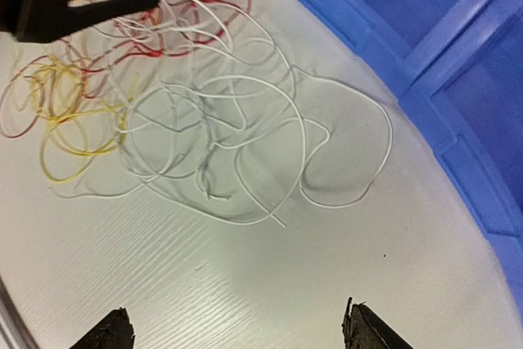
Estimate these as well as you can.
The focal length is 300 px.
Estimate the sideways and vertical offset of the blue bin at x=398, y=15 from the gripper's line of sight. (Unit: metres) right 0.136 m and up 0.120 m
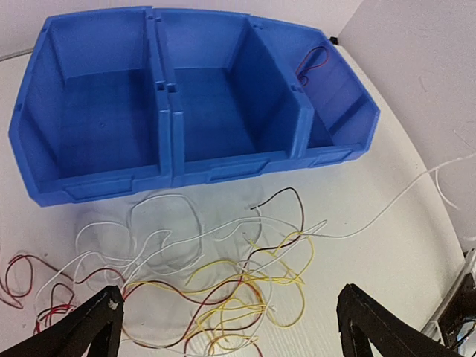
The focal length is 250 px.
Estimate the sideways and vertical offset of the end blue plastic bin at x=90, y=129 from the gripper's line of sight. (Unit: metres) left 0.188 m and up 0.013 m
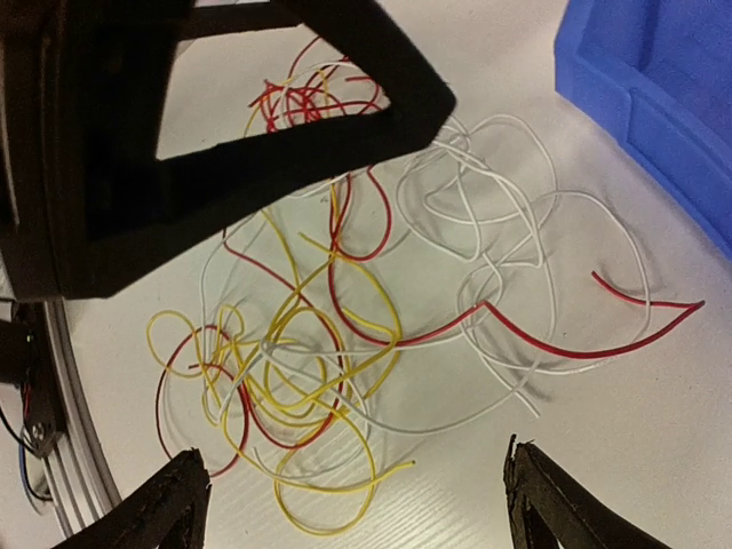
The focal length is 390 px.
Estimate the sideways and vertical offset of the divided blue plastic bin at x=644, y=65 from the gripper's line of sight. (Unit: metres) right 0.159 m and up 0.122 m
